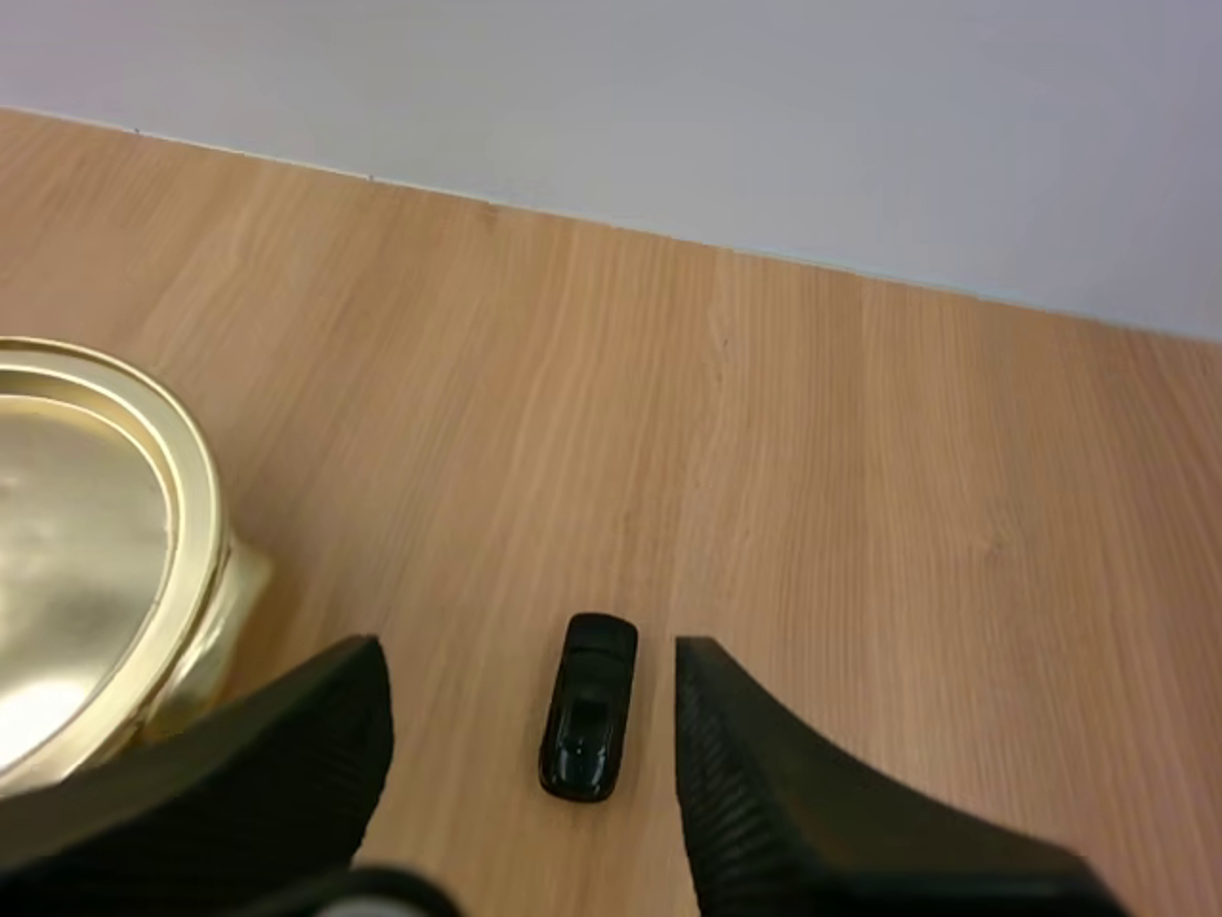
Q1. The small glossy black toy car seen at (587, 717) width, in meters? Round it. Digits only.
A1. 0.03

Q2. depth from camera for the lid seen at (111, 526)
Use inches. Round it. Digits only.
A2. 9

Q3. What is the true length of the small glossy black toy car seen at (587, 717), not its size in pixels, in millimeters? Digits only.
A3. 66

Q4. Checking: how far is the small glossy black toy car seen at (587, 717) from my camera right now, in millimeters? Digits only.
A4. 254

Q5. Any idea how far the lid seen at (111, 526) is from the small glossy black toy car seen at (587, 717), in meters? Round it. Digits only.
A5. 0.16

